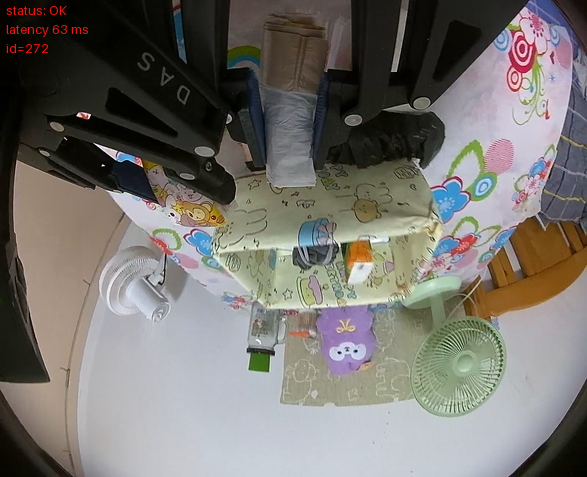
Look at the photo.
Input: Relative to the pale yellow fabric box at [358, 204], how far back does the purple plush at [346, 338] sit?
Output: About 299 mm further away.
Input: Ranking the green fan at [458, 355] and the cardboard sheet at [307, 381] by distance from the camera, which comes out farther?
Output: Looks like the cardboard sheet.
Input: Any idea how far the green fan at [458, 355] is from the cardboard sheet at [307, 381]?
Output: roughly 406 mm
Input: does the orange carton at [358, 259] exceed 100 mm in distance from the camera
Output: Yes
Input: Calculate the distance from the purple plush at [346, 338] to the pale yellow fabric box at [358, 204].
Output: 423 mm or so.
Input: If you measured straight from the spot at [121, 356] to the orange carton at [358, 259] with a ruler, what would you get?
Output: About 1090 mm.
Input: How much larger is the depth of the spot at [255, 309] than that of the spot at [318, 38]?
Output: Roughly 474 mm.
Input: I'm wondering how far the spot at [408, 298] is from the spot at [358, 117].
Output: Around 537 mm.
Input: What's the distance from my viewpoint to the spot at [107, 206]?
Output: Depth: 991 mm.
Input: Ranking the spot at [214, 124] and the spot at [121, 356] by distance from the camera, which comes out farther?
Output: Farther: the spot at [121, 356]
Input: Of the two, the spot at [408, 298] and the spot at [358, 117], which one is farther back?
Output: Farther: the spot at [408, 298]
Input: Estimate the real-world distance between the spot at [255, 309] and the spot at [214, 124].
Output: Approximately 549 mm.
